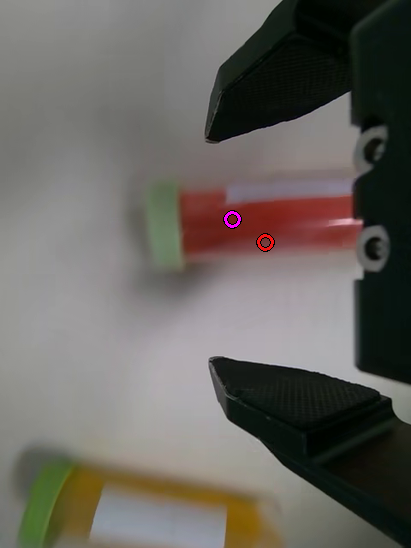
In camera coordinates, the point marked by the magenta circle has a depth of 125 millimetres.
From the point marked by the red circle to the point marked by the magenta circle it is 16 millimetres.
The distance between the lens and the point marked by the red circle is 129 millimetres.
